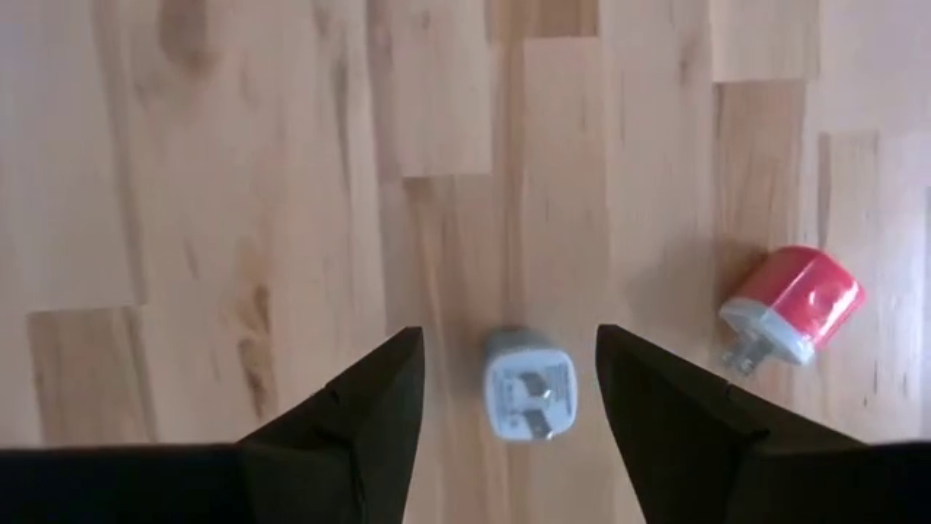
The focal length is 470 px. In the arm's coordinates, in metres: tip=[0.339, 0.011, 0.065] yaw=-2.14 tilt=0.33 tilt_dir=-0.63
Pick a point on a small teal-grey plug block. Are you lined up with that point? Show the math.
Small teal-grey plug block: pixel (530, 382)
Spot straight below the gripper: (500, 305)
Error right in the picture ~ 0.007 m
Error up in the picture ~ -0.020 m
Picture right, in the arm's axes = (cos(yaw), sin(yaw)) = (cos(-2.14), sin(-2.14)) = (-0.539, -0.842)
Picture up, in the arm's axes = (-sin(yaw), cos(yaw)) = (0.842, -0.539)
Move = error right * picture right + error up * picture up = 0.007 * (-0.539, -0.842) + (-0.020) * (0.842, -0.539) = (-0.021, 0.005) m
Goal = tip + move = (0.339, 0.011) + (-0.021, 0.005) = (0.318, 0.016) m
Length of the move = sqrt((-0.021)**2 + 0.005**2) = 0.022 m
Lined up (within 0.02 m)? 0.022 >= 0.02, so no
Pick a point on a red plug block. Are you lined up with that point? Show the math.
Red plug block: pixel (789, 303)
Spot straight below the gripper: (500, 305)
Error right in the picture ~ 0.099 m
Error up in the picture ~ 0.004 m
Picture right, in the arm's axes = (cos(yaw), sin(yaw)) = (cos(-2.14), sin(-2.14)) = (-0.539, -0.842)
Picture up, in the arm's axes = (-sin(yaw), cos(yaw)) = (0.842, -0.539)
Move = error right * picture right + error up * picture up = 0.099 * (-0.539, -0.842) + 0.004 * (0.842, -0.539) = (-0.050, -0.086) m
Goal = tip + move = (0.339, 0.011) + (-0.050, -0.086) = (0.289, -0.075) m
Length of the move = sqrt((-0.050)**2 + (-0.086)**2) = 0.099 m
Lined up (within 0.02 m)? 0.099 >= 0.02, so no
